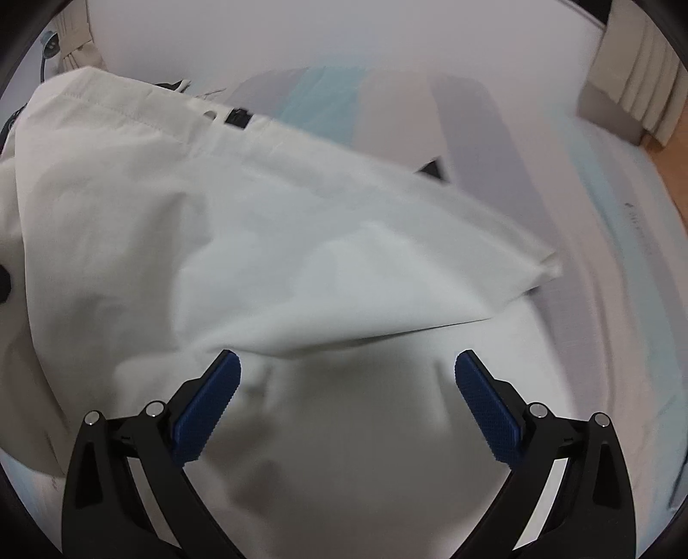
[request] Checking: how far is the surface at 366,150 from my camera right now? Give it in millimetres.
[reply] 311
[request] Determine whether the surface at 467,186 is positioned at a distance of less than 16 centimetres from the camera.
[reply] no
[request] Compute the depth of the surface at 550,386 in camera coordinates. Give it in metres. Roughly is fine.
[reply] 0.16
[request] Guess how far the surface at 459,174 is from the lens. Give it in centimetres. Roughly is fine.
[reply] 29
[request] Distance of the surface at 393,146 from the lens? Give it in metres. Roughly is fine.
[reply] 0.32
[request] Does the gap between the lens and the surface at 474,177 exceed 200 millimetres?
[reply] yes
